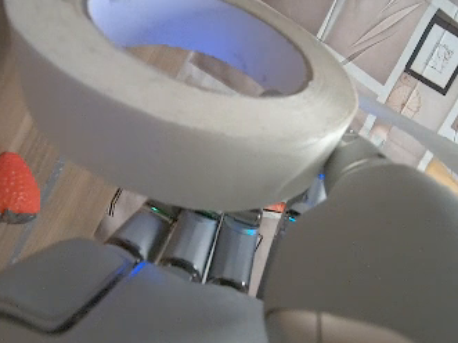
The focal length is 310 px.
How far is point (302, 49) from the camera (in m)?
0.121
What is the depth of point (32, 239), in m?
0.351
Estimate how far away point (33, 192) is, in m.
0.229
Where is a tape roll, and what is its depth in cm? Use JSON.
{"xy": [204, 148], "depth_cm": 7.5}
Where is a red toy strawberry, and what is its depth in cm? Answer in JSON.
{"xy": [4, 190], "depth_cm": 21.4}
